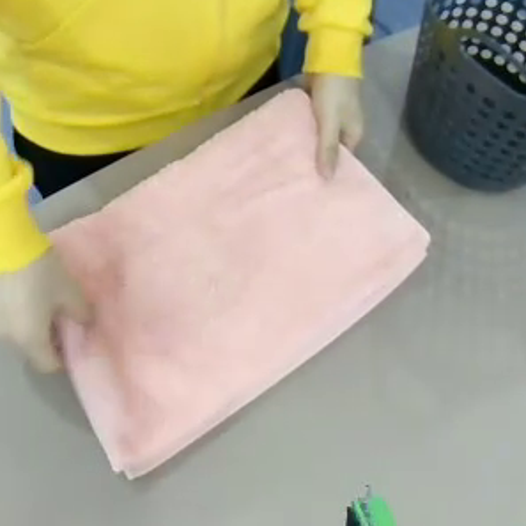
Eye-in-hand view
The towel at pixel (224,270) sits 65 centimetres from the camera.
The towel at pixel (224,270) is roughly 25 centimetres across.
